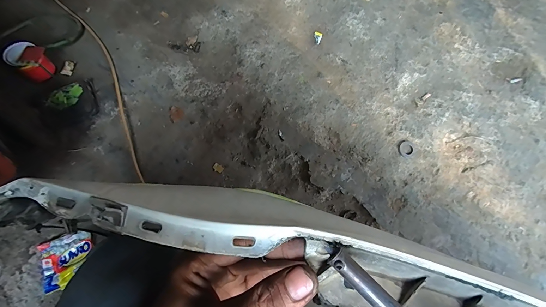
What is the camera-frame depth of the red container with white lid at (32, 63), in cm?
67.2
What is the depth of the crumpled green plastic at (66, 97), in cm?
65.8
